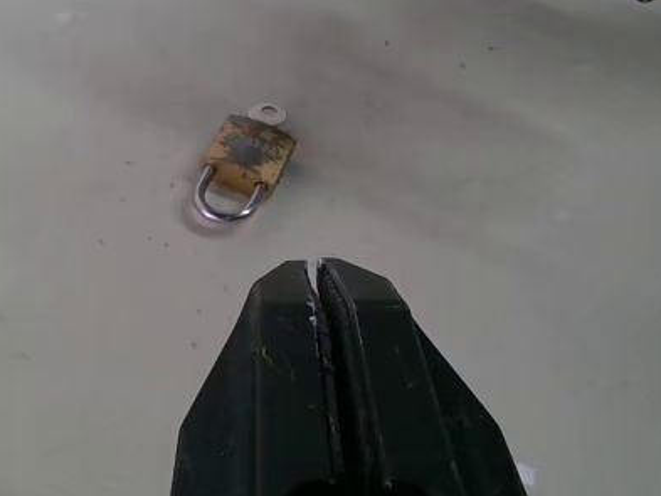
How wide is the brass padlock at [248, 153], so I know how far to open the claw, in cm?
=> 2.1 cm
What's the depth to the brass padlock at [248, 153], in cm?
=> 19.6 cm
